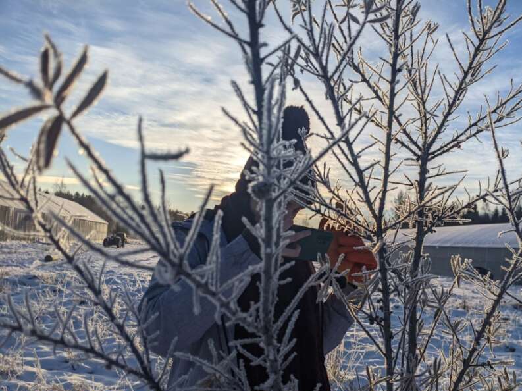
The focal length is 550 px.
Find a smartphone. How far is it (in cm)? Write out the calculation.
Pixel: (312, 243)
Edge pixels: (291, 243), (330, 243)
Apparent size = 330 - 291 = 39 px
Real size ~ 9.5 cm
Depth = focal length * real size / apparent size = 550 * 9.5 / 39 = 134.0 cm
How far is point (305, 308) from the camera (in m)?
1.725
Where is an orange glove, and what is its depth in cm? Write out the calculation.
Pixel: (348, 252)
Edge pixels: (320, 219), (362, 281)
Apparent size = sqrt((362 - 320)**2 + (281 - 219)**2) = 75 px
Real size ~ 18.9 cm
Depth = focal length * real size / apparent size = 550 * 18.9 / 75 = 138.6 cm
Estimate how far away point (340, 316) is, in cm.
190.3
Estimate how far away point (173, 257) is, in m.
0.575
